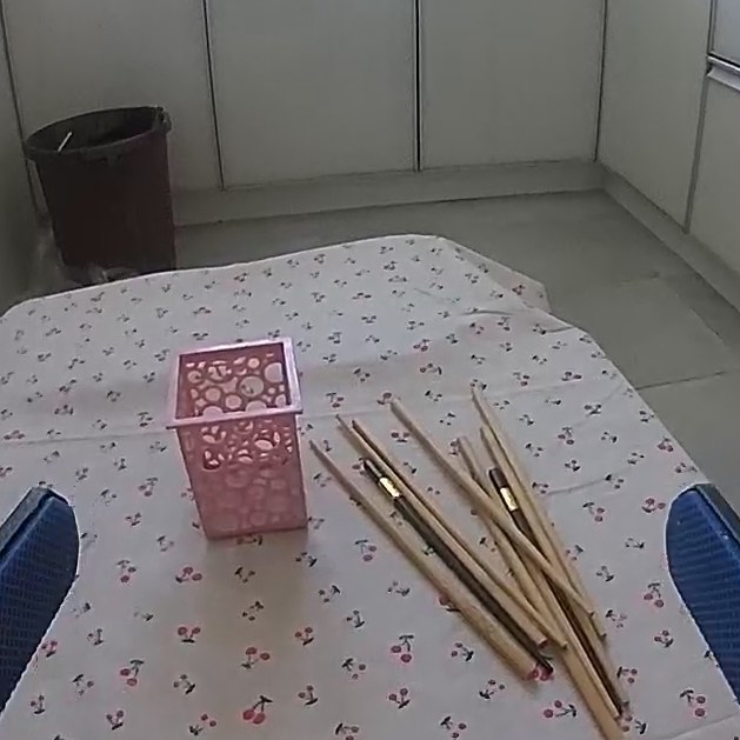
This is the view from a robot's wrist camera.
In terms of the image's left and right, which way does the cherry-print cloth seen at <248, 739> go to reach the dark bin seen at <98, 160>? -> Left.
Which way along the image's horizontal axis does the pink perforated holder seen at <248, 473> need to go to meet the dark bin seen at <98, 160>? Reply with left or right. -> Left.
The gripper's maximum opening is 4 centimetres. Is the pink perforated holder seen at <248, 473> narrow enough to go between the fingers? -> No.
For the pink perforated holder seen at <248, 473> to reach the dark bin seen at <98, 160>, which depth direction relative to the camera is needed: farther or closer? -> Farther.
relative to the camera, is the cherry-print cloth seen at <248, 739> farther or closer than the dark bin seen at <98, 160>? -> Closer.
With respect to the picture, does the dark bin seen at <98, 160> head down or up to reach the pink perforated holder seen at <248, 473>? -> Down.
